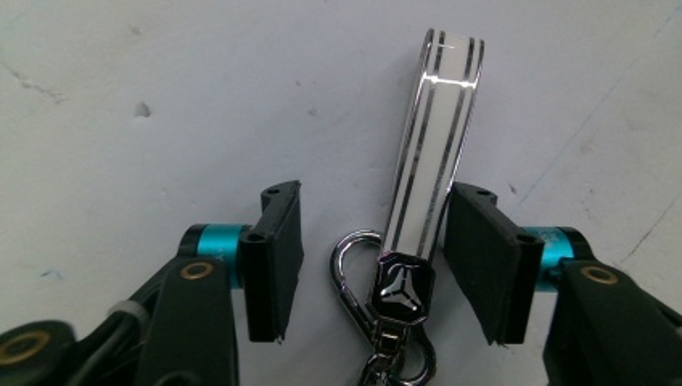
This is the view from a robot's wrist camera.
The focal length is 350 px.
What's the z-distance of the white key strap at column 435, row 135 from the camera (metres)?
0.100 m
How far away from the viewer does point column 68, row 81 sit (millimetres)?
123 mm
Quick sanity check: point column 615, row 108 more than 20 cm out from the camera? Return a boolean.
False
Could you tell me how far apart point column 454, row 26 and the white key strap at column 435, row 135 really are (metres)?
0.055 m
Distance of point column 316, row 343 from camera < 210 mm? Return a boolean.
True
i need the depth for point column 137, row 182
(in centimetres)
11.4 cm
